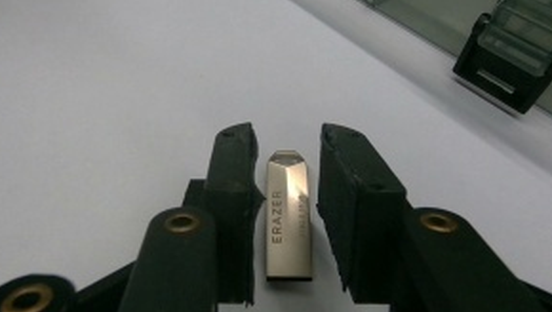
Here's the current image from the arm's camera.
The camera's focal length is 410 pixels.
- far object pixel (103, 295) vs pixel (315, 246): pixel (315, 246)
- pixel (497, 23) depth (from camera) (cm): 12.5
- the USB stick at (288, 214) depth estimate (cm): 10.9
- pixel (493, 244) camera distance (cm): 11.7
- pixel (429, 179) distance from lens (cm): 12.8
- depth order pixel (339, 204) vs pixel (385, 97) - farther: pixel (385, 97)
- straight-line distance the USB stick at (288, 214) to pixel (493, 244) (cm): 5.7
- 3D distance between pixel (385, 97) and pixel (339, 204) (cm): 7.7
